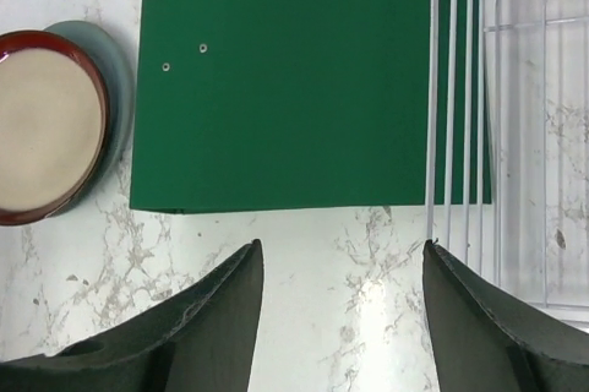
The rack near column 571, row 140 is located 25.0 centimeters from the end effector's fingertips.
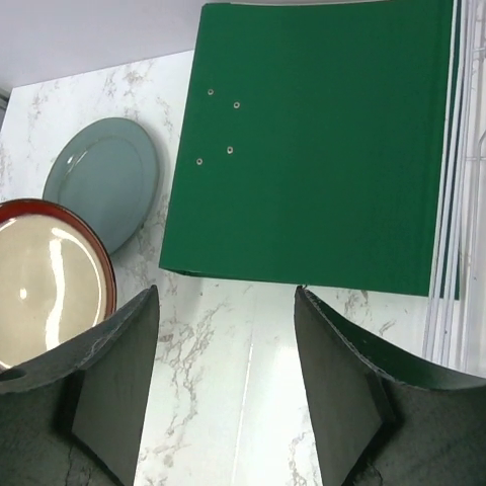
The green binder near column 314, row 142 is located 29.4 centimeters from the end effector's fingertips.
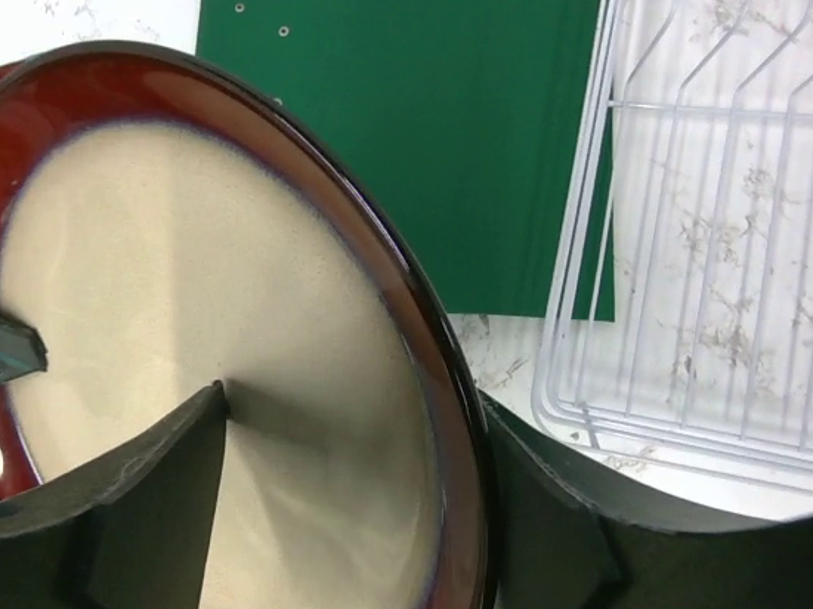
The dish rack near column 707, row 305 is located 30.6 centimeters from the end effector's fingertips.
